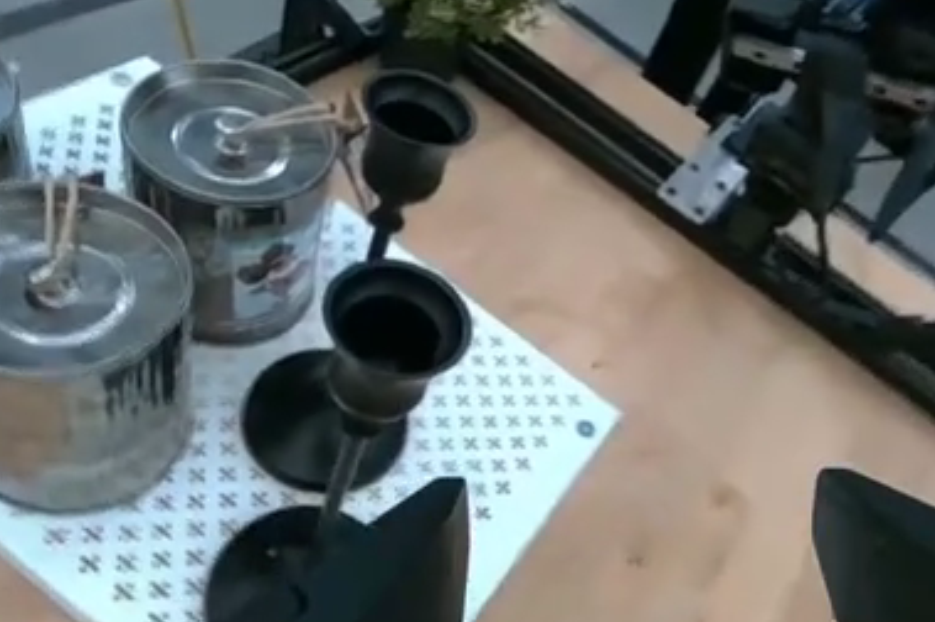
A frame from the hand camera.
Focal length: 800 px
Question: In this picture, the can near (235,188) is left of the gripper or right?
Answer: Left, no doubt.

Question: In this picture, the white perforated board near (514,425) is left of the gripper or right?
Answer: Left, no doubt.

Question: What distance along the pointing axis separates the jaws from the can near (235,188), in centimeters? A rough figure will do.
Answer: Around 19 cm forward.

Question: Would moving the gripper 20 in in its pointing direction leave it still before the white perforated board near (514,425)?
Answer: no

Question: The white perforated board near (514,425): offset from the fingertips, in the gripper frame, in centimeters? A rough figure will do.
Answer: It's 3 cm left, 10 cm down and 24 cm forward.

